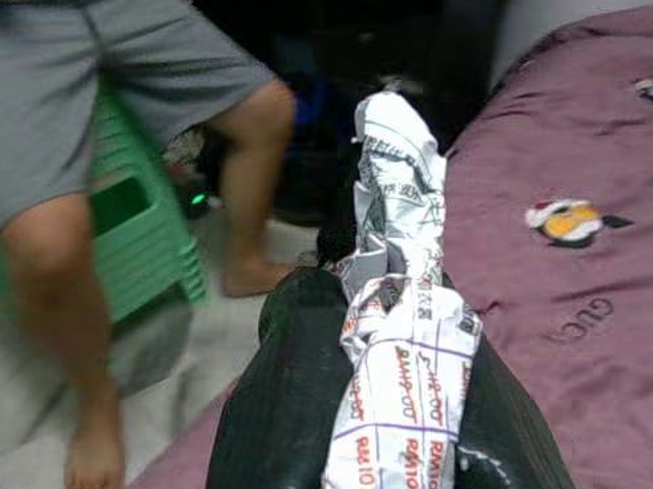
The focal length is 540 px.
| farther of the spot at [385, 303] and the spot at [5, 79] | The spot at [5, 79]. |
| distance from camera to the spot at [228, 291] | 117 centimetres. |
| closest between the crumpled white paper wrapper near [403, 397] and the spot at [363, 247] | The crumpled white paper wrapper near [403, 397]. |
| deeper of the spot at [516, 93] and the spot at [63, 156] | The spot at [516, 93]. |
